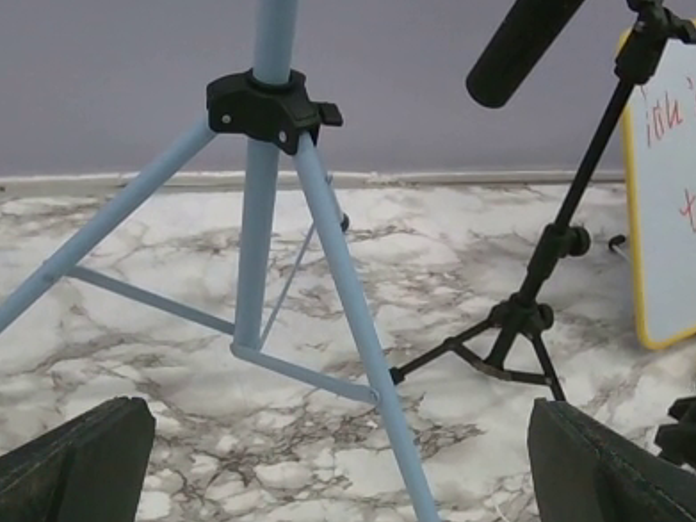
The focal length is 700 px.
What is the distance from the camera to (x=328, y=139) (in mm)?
768

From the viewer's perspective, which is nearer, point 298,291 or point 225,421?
point 225,421

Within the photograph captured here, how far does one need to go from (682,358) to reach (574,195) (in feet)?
0.928

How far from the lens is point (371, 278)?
66.2 cm

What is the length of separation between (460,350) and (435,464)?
95 mm

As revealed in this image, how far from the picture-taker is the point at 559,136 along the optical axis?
0.853m

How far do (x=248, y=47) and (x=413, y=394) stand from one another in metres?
0.360

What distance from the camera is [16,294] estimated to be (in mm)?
434

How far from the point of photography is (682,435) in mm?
404

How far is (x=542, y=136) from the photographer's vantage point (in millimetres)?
845

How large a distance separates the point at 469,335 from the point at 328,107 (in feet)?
0.764

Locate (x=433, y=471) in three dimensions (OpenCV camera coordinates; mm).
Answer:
(64, 157, 507)

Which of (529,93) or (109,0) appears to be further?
(529,93)

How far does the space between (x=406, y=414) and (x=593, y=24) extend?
48.3 cm

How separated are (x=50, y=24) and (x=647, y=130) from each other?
1.686 feet

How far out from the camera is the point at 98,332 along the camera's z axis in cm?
55.7

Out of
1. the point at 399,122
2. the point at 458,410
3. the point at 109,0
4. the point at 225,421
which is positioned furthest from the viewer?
the point at 399,122

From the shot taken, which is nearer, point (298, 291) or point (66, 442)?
point (66, 442)

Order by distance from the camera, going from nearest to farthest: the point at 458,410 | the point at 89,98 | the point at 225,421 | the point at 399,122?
the point at 225,421
the point at 458,410
the point at 89,98
the point at 399,122

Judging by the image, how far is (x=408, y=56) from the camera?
2.393 ft

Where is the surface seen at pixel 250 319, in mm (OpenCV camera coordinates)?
(-68, 41, 487)

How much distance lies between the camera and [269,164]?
405mm

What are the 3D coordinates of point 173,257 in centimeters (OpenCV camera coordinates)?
(-15.7, -0.2, 63.9)
